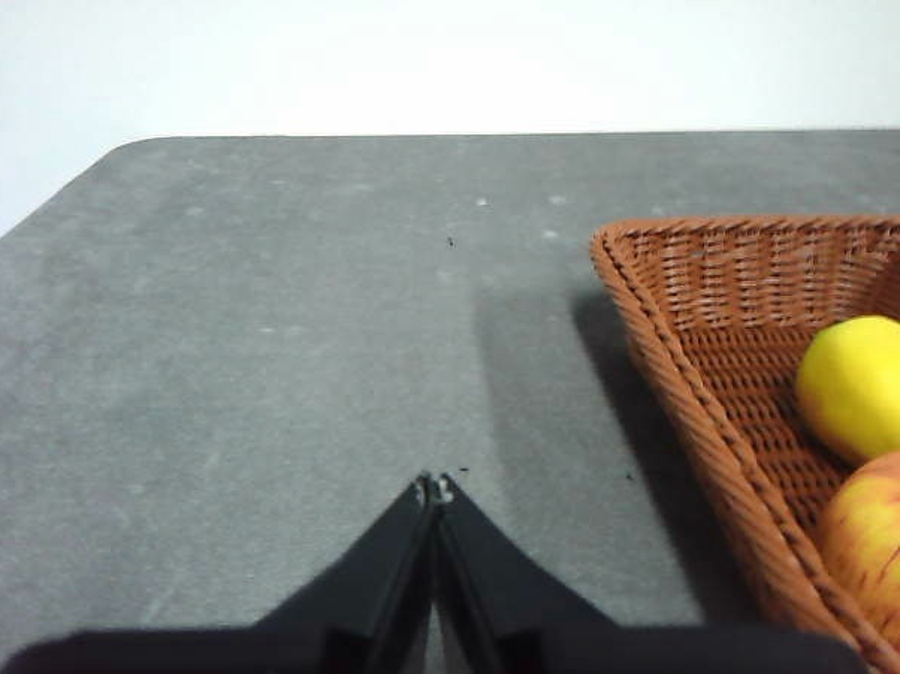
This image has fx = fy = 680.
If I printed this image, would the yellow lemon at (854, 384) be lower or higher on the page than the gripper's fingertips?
higher

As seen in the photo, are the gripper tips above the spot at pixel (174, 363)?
no

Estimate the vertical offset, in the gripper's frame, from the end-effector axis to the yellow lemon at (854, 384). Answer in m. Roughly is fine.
down 0.03

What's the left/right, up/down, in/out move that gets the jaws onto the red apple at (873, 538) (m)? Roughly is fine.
right 0.12 / down 0.04 / forward 0.04

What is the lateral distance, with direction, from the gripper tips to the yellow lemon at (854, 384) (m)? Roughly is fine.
right 0.17

